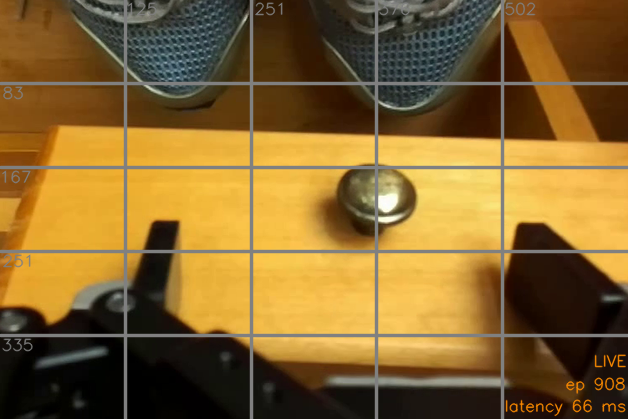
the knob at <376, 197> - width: 1.9 centimeters
